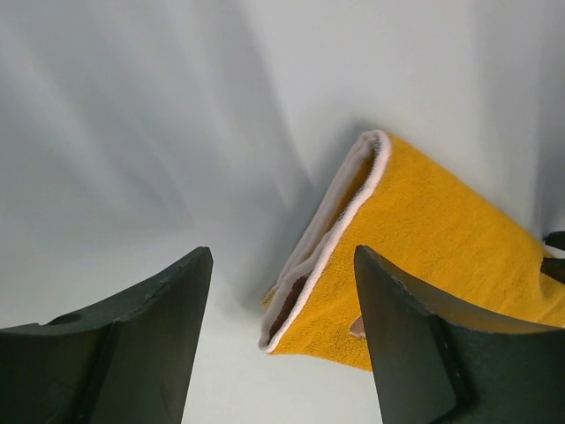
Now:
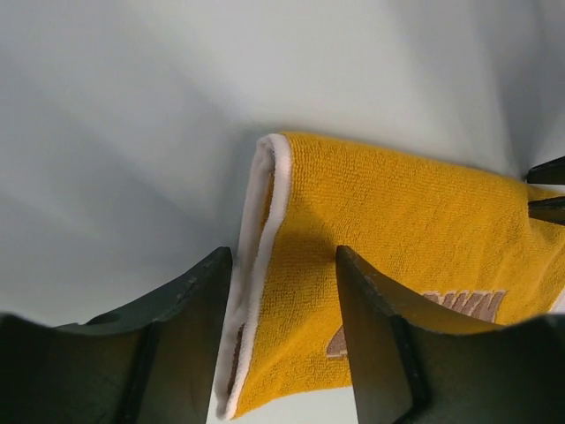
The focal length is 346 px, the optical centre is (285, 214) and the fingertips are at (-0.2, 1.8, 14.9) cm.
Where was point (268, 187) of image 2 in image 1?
[359, 170]
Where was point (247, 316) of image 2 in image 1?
[315, 266]
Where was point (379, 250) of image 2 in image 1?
[419, 253]
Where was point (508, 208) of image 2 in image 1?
[521, 255]
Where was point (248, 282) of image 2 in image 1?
[320, 240]
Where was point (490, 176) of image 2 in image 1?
[518, 225]
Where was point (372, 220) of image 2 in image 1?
[423, 224]
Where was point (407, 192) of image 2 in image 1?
[456, 210]
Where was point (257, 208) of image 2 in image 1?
[344, 185]
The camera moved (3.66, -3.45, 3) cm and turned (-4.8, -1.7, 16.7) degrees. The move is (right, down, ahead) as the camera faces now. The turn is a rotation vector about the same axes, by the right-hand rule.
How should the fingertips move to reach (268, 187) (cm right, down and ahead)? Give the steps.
Match in image 1: (359, 170)
Lens distortion: small
With the camera's turn undone = (359, 170) rotated by (4.8, 1.7, -16.7) degrees = (351, 119)
Parallax in x = 351 − 268 = 83 px
Pixels from centre = 351 − 285 = 66 px
Depth = (focal length × move right − pixels from centre × move ahead) / parallax = (346 × 3.66 − 66 × 3) / 83 = (1266.36 − 198) / 83 = 1068.36 / 83 = 12.9 cm
Right of the camera = (x − centre x) × depth / focal length = (268 − 285) × 12.9 / 346 = -0.6 cm
Down from the camera = (y − centre y) × depth / focal length = (187 − 214) × 12.9 / 346 = -1.0 cm
Offset = (right, down, depth) − fingertips = (-0.6, -1.0, 12.9) − (-0.2, 1.8, 14.9) = (-0.4, -2.8, -2.0) cm
Between the fingers? no
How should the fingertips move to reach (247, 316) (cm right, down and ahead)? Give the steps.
Match in image 1: (315, 266)
Lens distortion: small
With the camera's turn undone = (315, 266) rotated by (4.8, 1.7, -16.7) degrees = (334, 225)
Parallax in y = 225 − 316 = -91 px
Pixels from centre = 225 − 214 = 11 px
Depth = (focal length × move down − pixels from centre × move ahead) / parallax = (346 × (-3.45) − 11 × 3) / (-91) = (-1193.7 − 33) / (-91) = -1226.7 / (-91) = 13.5 cm
Right of the camera = (x − centre x) × depth / focal length = (247 − 285) × 13.5 / 346 = -1.5 cm
Down from the camera = (y − centre y) × depth / focal length = (316 − 214) × 13.5 / 346 = 4.0 cm
Offset = (right, down, depth) − fingertips = (-1.5, 4.0, 13.5) − (-0.2, 1.8, 14.9) = (-1.3, 2.2, -1.4) cm
Between the fingers? maybe
